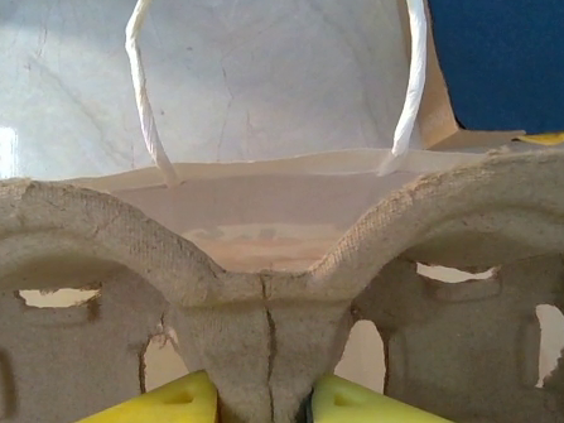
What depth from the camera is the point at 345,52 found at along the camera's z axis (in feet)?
1.450

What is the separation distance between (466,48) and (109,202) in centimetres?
41.3

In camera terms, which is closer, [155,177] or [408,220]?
[408,220]

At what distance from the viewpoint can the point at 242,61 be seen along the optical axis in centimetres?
42.4

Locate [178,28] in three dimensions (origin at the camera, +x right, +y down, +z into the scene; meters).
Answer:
(-0.088, -0.156, 0.418)

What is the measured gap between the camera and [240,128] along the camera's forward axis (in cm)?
41.5

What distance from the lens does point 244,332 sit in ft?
0.261

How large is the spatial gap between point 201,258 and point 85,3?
406 mm

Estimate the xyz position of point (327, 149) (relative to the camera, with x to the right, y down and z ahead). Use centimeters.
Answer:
(3.8, -5.3, 42.6)

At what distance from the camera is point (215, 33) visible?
1.387 feet

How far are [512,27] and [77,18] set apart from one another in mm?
369

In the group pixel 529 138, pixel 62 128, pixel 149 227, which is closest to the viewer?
pixel 149 227

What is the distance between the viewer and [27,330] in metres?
0.116

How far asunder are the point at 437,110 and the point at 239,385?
0.372 meters

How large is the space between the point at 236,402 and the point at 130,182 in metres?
0.338

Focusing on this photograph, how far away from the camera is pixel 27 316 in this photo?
11.5 cm

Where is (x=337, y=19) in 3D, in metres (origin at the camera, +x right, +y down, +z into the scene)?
(0.049, -0.171, 0.445)

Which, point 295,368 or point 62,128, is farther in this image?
point 62,128

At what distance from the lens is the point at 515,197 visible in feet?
0.272

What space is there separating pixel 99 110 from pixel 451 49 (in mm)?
293

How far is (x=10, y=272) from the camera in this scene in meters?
0.087

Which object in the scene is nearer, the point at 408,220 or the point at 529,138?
the point at 408,220

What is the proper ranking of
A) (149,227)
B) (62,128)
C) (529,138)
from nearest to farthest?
1. (149,227)
2. (62,128)
3. (529,138)
